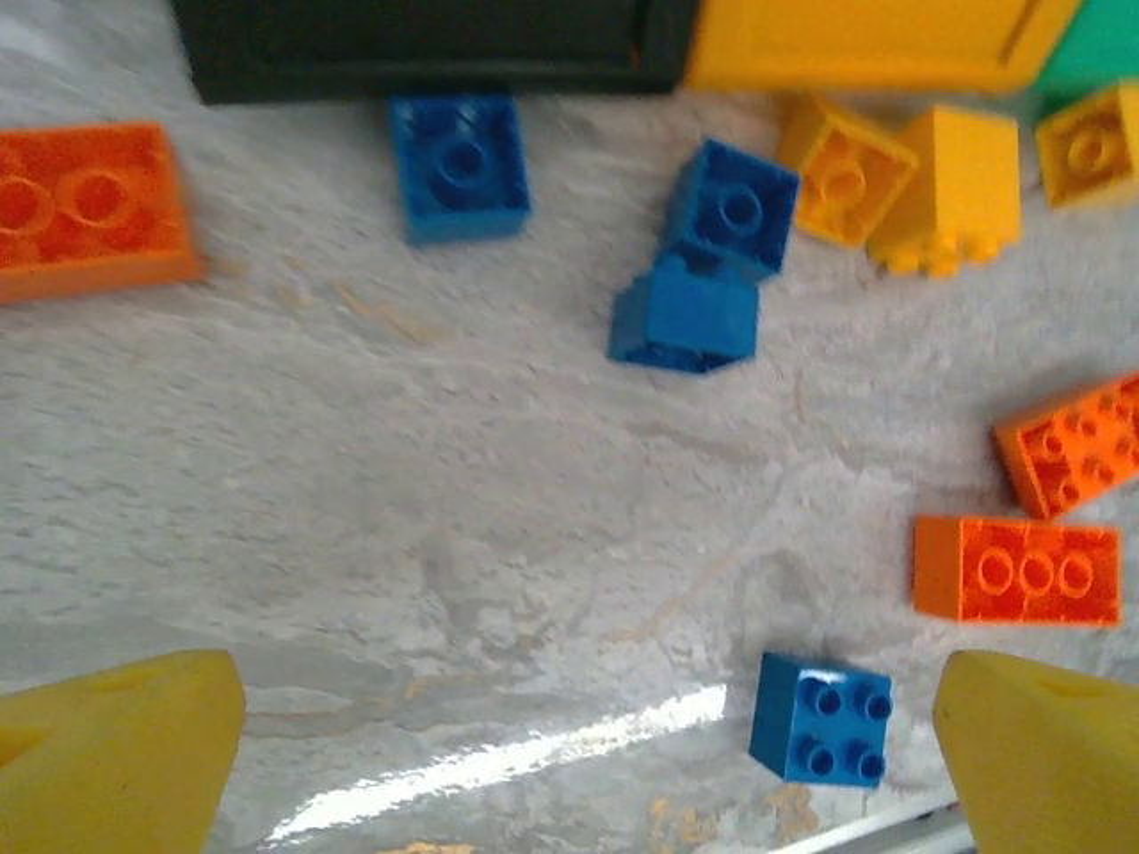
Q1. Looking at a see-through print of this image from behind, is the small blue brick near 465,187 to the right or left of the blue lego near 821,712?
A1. right

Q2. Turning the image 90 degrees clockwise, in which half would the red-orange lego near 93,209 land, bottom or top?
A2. top

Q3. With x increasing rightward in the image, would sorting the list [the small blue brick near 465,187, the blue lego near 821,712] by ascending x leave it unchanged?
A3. yes

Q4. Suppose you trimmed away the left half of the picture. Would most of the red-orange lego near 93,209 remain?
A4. no

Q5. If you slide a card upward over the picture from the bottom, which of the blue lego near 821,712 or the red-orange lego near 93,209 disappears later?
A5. the red-orange lego

